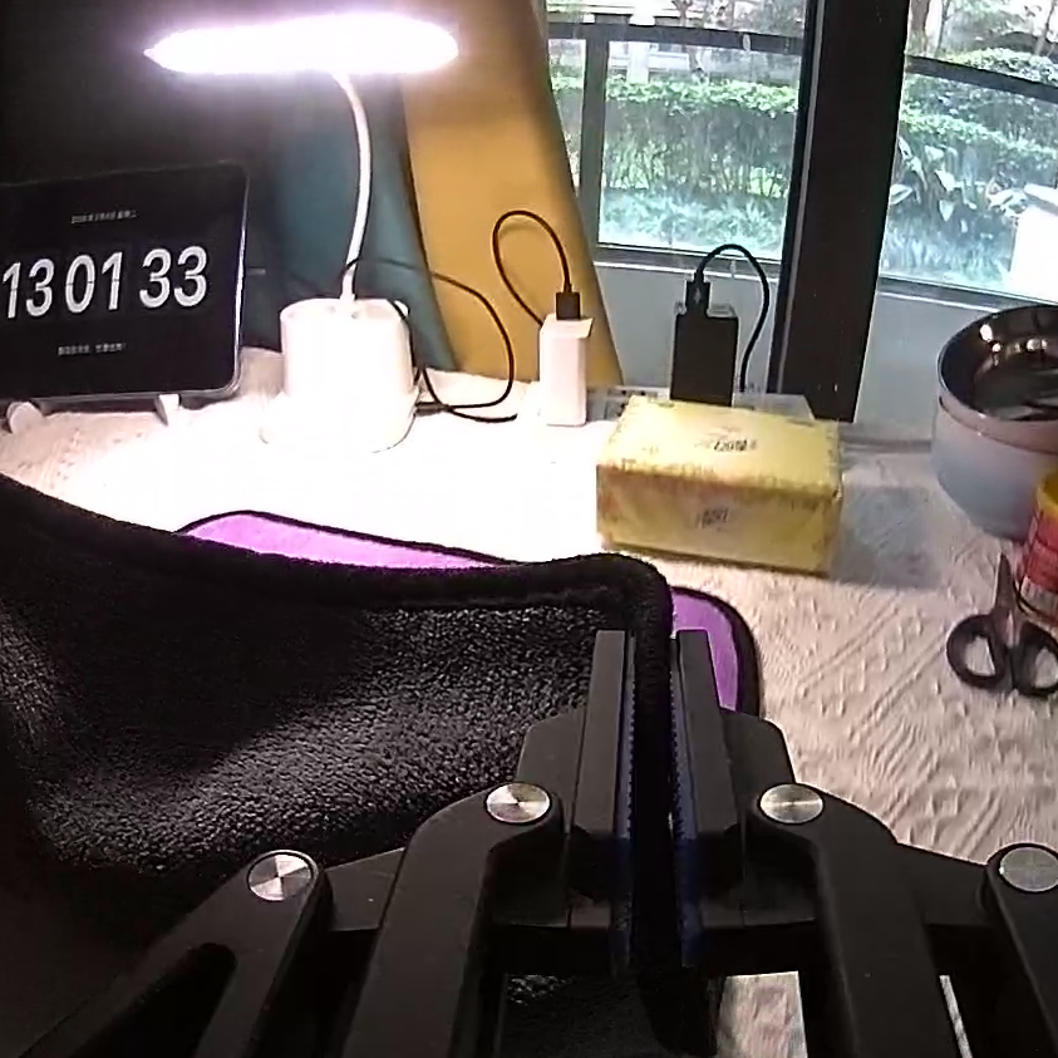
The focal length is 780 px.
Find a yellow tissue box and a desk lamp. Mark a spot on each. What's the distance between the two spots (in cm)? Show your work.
Yellow tissue box: pixel (694, 480), depth ≈ 36.9 cm
Desk lamp: pixel (345, 349), depth ≈ 48.2 cm
Offset in the image plane ≈ 23.5 cm
Depth offset = 48.2 - 36.9 = 11.3 cm
Distance = √(offset in the image plane² + depth offset²) = √(23.5² + 11.3²) = 26.1 cm
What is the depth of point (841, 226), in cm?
57.5
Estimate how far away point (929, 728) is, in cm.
28.2
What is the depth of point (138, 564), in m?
0.140
